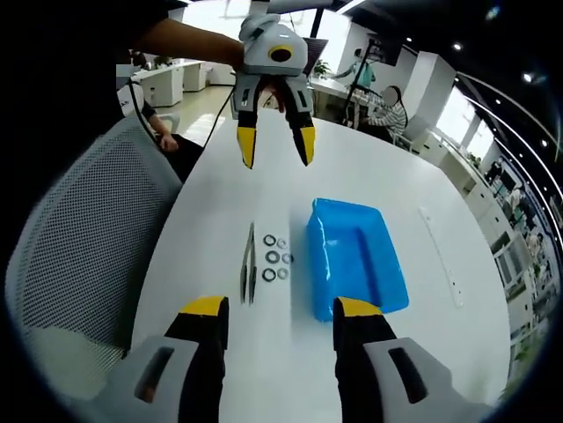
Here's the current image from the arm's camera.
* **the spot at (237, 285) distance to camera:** 8.4 inches
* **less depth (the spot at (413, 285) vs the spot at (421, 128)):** The spot at (413, 285)
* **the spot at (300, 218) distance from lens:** 12.0 inches
